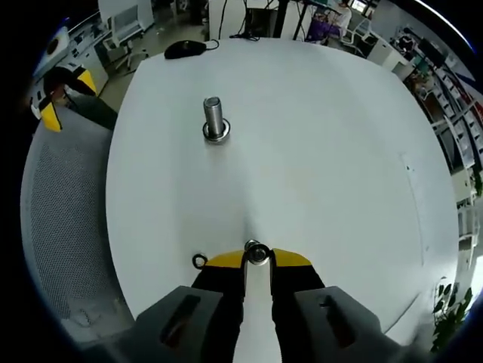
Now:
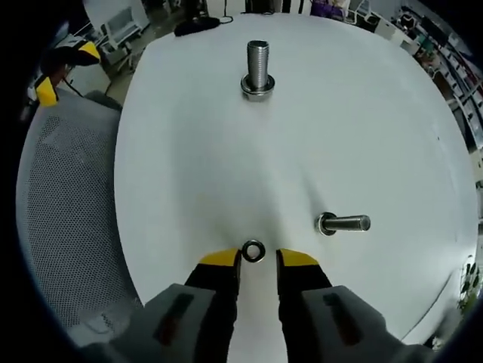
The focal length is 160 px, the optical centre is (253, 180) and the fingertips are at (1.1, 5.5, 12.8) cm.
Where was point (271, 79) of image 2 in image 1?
[227, 125]
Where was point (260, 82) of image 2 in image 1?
[216, 130]
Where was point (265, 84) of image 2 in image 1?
[220, 132]
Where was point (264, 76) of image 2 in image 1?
[219, 126]
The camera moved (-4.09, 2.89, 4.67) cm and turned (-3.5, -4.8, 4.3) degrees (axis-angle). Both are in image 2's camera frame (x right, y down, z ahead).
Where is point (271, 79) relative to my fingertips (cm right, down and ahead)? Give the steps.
Same point in image 1: (227, 125)
Lens distortion: too large to triangulate
Depth by eye: about 14.6 cm
Right of the camera: about 1.9 cm
Down from the camera: about -10.9 cm
Offset = (right, down, depth) - fingertips = (1.9, -10.9, 14.6) - (1.1, 5.5, 12.8) = (0.8, -16.4, 1.8) cm
Between the fingers? no
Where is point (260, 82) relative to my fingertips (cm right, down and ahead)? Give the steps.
Same point in image 1: (216, 130)
Lens distortion: too large to triangulate
Depth by eye: about 13.9 cm
Right of the camera: about 0.8 cm
Down from the camera: about -9.8 cm
Offset = (right, down, depth) - fingertips = (0.8, -9.8, 13.9) - (1.1, 5.5, 12.8) = (-0.3, -15.3, 1.1) cm
Between the fingers? no
